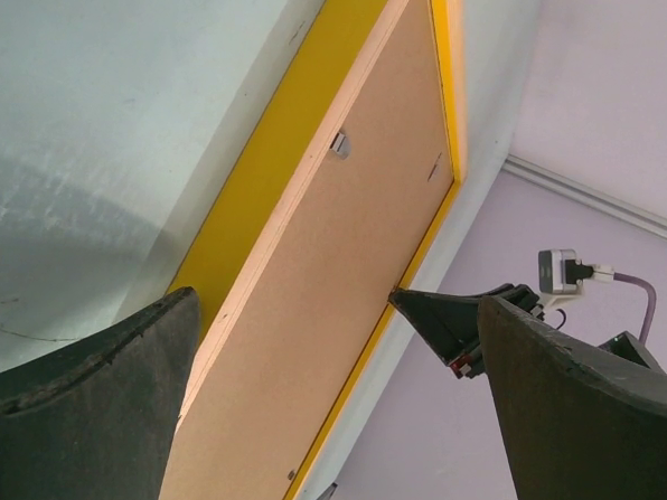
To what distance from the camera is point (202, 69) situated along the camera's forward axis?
0.404ft

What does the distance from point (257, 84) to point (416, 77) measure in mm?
125

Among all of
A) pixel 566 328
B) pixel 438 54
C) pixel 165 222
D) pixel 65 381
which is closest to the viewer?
pixel 65 381

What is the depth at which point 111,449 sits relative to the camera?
0.304 feet

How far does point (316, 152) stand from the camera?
15.9 cm

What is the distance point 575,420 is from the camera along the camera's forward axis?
0.282 ft

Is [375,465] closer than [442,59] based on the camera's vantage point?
No

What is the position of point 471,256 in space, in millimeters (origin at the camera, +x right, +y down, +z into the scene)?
(276, 13, 950)

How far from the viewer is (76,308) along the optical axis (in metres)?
0.124

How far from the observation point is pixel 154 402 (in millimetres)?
113

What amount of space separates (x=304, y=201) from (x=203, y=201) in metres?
0.048

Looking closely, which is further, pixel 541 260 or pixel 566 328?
pixel 566 328

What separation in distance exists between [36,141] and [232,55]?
0.057m

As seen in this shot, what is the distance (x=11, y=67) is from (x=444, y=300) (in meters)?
0.393

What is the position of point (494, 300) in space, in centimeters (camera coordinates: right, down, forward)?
(4.6, 1.4, 13.5)

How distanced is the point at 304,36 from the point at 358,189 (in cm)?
9.5

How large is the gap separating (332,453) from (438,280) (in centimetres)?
34.4

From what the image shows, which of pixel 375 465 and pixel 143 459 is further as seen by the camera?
pixel 375 465

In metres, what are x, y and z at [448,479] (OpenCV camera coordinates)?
(0.218, 0.434, 0.901)

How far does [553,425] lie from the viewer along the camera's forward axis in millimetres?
95

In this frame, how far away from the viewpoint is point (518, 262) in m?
0.926

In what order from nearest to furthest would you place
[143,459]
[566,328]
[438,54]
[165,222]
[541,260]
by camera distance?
1. [143,459]
2. [165,222]
3. [438,54]
4. [541,260]
5. [566,328]

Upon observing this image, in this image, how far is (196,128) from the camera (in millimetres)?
132
